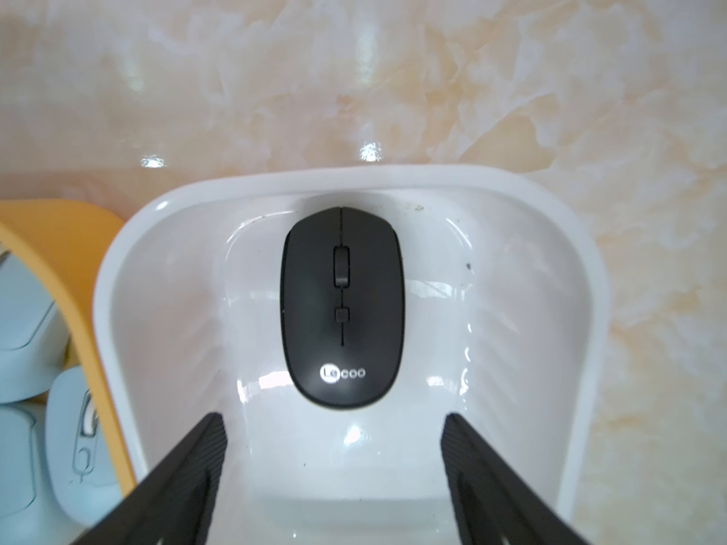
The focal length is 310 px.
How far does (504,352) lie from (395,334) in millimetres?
56

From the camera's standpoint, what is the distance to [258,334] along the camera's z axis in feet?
0.53

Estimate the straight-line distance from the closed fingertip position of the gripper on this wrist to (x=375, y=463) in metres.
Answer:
0.12

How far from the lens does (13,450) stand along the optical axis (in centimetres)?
15.1

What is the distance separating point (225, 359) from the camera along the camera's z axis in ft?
0.54

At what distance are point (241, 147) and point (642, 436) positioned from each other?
27.1 centimetres

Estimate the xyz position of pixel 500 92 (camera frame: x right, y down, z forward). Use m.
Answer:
(0.058, -0.073, 0.136)

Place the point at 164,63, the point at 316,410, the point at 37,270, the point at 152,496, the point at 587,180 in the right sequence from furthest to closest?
the point at 316,410 > the point at 587,180 > the point at 164,63 > the point at 37,270 > the point at 152,496

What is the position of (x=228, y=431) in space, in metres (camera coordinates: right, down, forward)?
(-0.081, 0.088, 0.176)

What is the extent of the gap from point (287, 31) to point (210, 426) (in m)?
0.14

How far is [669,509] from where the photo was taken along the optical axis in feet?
0.72

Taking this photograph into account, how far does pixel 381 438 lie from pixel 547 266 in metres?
0.14

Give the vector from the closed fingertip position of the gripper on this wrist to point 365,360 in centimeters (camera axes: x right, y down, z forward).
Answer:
(0.9, -1.1, 4.1)

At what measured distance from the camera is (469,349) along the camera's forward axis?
171mm

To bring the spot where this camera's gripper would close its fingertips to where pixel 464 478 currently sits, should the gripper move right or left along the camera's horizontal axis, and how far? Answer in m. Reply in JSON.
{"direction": "right", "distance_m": 0.035}

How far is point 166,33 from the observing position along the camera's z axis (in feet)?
0.39

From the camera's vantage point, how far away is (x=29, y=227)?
8.7 centimetres

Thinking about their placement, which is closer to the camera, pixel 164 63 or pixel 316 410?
pixel 164 63

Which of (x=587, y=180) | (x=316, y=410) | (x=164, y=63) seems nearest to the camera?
(x=164, y=63)

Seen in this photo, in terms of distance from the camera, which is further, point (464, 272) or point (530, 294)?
point (464, 272)

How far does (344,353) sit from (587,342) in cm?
8.5

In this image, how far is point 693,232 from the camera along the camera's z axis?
16.3 cm

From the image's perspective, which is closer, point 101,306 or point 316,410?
point 101,306

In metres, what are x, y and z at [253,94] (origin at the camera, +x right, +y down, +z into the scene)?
(-0.049, -0.073, 0.127)

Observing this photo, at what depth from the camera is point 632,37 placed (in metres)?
0.13

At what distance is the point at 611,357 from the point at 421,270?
0.387ft

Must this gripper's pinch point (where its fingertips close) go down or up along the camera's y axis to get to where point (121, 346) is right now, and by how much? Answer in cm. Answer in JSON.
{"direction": "up", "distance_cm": 2.3}
